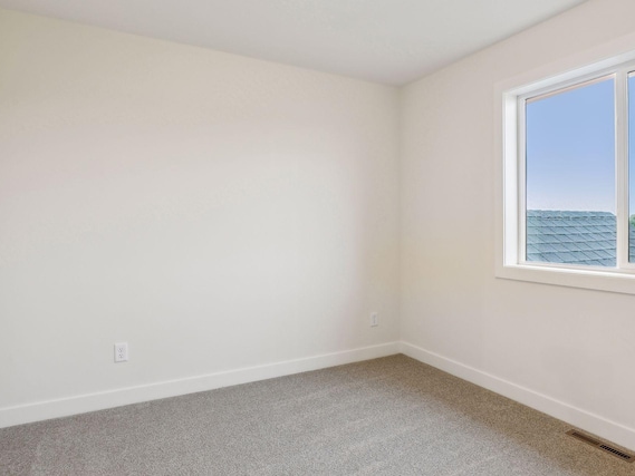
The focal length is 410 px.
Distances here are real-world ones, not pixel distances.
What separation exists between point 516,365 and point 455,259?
0.88 m

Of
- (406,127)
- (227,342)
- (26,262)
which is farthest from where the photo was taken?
(406,127)

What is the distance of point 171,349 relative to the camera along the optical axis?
2.94m

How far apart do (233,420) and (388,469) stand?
39.7 inches

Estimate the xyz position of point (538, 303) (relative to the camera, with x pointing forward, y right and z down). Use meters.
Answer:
(2.59, 1.41, 0.42)

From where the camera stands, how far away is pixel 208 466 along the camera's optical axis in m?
2.06

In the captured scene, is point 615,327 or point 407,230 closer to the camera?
point 615,327

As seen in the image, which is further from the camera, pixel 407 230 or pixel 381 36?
pixel 407 230

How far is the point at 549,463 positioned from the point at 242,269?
2239 millimetres

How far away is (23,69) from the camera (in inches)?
100

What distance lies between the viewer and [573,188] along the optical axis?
101 inches

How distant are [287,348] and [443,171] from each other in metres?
1.90

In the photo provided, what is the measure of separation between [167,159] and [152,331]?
3.90ft

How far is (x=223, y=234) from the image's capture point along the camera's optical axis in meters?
3.08

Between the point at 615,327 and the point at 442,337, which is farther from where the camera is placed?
the point at 442,337

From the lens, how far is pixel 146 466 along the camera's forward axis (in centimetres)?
207

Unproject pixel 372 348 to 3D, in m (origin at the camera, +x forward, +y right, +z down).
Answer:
(3.69, 0.49, 0.99)

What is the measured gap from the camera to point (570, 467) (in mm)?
1969

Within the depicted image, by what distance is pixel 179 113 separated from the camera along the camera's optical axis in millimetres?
2931

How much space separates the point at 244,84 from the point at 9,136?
1.53 m

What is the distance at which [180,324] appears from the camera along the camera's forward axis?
2.96 metres

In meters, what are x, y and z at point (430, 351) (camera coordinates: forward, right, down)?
(3.48, 0.96, 0.97)

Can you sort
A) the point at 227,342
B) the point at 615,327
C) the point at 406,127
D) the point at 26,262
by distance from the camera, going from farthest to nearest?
1. the point at 406,127
2. the point at 227,342
3. the point at 26,262
4. the point at 615,327
